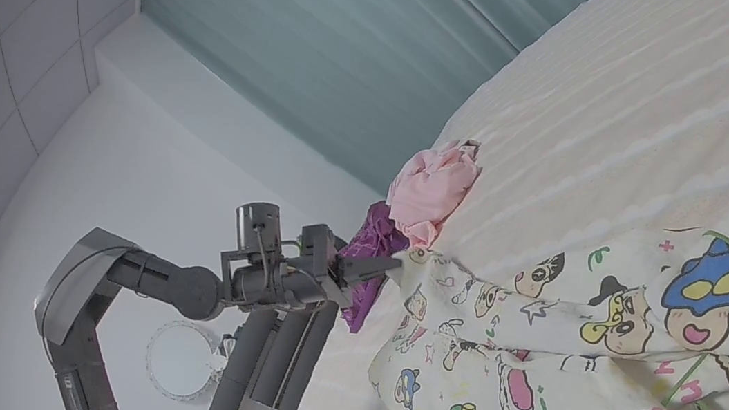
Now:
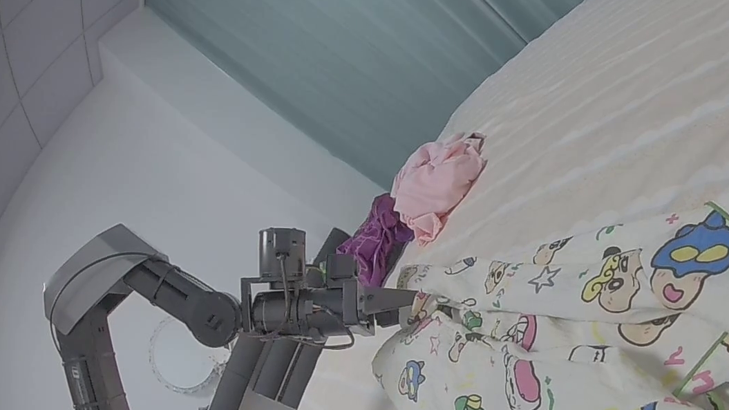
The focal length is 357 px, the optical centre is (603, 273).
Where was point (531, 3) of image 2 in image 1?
[523, 11]
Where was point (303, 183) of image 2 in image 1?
[299, 190]
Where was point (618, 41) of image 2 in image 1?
[611, 48]
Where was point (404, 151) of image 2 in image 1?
[400, 158]
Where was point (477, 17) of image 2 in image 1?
[471, 24]
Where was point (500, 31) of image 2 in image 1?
[492, 40]
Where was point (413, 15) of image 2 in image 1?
[408, 22]
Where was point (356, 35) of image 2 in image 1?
[352, 42]
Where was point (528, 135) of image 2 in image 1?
[522, 143]
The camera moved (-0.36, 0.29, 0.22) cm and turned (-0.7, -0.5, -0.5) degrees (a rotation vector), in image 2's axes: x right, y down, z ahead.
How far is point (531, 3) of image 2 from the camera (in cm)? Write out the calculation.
Same point in image 1: (523, 11)
Lens distortion: too large to triangulate
Estimated depth: about 129.4 cm
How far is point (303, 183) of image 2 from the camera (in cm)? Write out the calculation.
Same point in image 1: (299, 190)
Lens distortion: too large to triangulate
Estimated depth: about 192.6 cm
